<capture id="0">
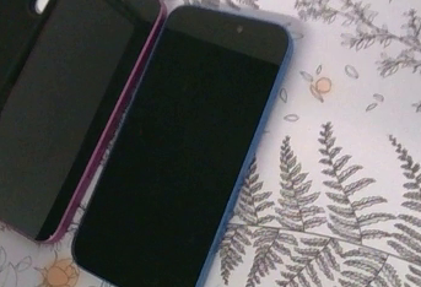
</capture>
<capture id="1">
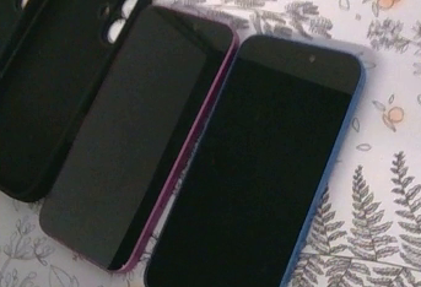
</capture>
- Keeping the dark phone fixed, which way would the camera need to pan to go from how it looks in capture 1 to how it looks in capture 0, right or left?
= right
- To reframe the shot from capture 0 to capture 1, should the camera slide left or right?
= left
